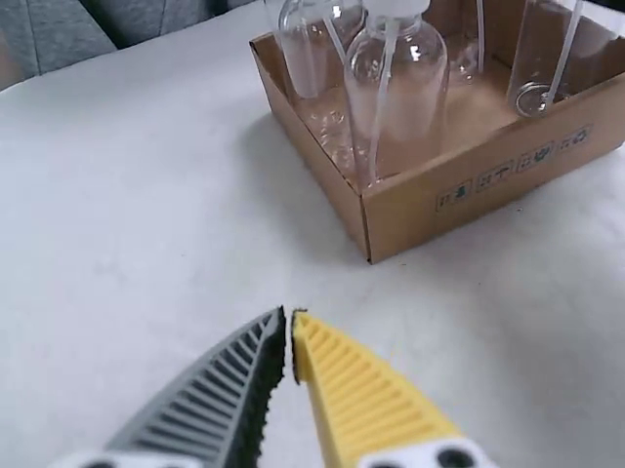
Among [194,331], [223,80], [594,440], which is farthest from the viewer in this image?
[223,80]

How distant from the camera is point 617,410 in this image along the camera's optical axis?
171 mm

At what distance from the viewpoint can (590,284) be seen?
0.670 ft

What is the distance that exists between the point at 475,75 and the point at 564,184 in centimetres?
12.7

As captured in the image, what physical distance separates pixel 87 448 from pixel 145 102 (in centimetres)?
27.5

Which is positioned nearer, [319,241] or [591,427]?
[591,427]

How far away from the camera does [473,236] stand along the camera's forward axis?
9.19 inches

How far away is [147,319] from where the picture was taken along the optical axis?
0.811ft

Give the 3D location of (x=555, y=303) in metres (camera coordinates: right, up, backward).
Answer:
(0.110, -0.030, -0.202)

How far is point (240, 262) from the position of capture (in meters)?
0.256

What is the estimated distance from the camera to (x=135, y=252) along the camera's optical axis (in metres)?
0.279

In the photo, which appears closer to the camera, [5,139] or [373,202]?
[373,202]

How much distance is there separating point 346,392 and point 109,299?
8.13 inches

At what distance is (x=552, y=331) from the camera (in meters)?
0.195

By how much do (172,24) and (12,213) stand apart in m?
0.244

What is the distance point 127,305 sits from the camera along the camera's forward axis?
0.840 ft

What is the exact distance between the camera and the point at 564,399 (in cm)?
17.8

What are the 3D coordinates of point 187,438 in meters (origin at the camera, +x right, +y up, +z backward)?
(-0.023, -0.038, -0.083)

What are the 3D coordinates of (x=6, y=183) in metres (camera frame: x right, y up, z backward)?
(-0.243, 0.042, -0.349)

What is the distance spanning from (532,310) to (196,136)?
256mm

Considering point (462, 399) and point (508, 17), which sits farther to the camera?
point (508, 17)

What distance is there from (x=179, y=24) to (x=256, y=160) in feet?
0.777

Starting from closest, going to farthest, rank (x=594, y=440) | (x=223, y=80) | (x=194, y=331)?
(x=594, y=440) < (x=194, y=331) < (x=223, y=80)
